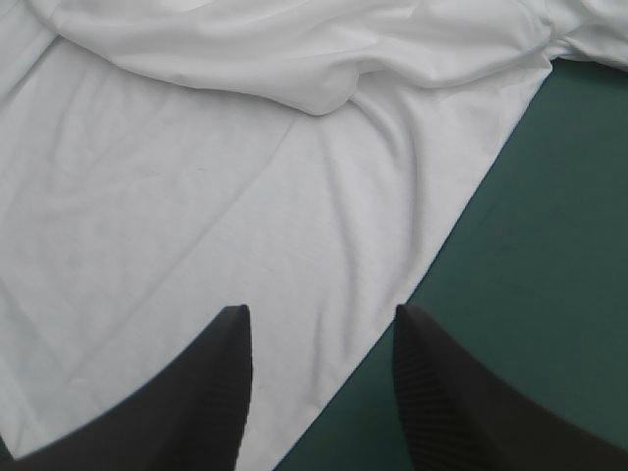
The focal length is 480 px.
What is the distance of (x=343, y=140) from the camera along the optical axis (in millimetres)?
329

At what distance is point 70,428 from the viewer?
0.950 ft

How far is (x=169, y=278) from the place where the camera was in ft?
1.03

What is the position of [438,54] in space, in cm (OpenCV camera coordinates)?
(8.7, -11.0, 33.7)

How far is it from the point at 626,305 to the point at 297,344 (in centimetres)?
18.1

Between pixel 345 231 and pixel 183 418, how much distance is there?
0.24 meters

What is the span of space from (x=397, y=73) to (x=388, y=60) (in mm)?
11

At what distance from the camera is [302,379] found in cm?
27.8

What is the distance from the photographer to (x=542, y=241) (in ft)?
0.93

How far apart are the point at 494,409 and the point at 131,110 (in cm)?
35.8

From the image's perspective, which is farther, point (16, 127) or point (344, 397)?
point (16, 127)

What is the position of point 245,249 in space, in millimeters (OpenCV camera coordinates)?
(-43, 24, 313)

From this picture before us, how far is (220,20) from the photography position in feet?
1.15

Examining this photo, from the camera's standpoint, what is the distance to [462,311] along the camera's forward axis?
0.28 metres

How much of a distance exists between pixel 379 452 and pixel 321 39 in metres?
0.27

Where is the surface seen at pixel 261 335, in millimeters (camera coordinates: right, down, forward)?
(-31, 74, 292)

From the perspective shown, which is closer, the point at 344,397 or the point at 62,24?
the point at 344,397

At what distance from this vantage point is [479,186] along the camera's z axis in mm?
301

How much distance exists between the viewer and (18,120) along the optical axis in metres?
0.39
